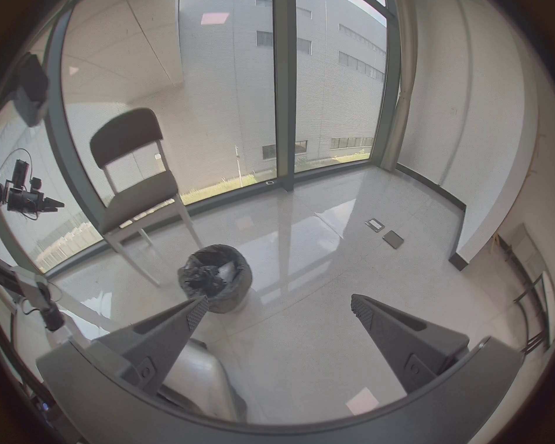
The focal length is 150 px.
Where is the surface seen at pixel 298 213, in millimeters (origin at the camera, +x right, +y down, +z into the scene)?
(151, -58, 1077)

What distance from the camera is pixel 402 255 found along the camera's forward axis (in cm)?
76.5

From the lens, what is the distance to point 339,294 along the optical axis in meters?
0.638

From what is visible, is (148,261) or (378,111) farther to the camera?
(378,111)

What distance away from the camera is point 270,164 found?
1.247m

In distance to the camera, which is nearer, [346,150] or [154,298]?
[154,298]

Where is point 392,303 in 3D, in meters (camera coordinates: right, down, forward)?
(0.562, 0.398, 0.572)

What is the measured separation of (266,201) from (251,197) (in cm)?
14.5

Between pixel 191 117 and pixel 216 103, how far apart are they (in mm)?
177

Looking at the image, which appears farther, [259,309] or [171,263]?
[171,263]

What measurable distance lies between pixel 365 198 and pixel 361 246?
591mm

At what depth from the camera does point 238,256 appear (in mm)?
540

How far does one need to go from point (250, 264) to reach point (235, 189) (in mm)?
694

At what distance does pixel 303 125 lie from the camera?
1146mm

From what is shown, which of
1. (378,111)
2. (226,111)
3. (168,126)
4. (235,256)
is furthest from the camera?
(378,111)

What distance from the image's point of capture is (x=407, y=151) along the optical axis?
1.535 metres

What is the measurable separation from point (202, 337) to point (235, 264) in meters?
0.362

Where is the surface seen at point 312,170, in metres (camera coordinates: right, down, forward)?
(0.350, -0.520, 1.469)

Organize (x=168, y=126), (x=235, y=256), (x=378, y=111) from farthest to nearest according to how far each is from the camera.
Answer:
1. (x=378, y=111)
2. (x=168, y=126)
3. (x=235, y=256)

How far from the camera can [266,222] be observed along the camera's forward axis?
1020 mm

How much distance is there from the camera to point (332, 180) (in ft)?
4.794

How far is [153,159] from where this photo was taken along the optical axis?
2.504 feet

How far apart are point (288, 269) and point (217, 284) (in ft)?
1.285
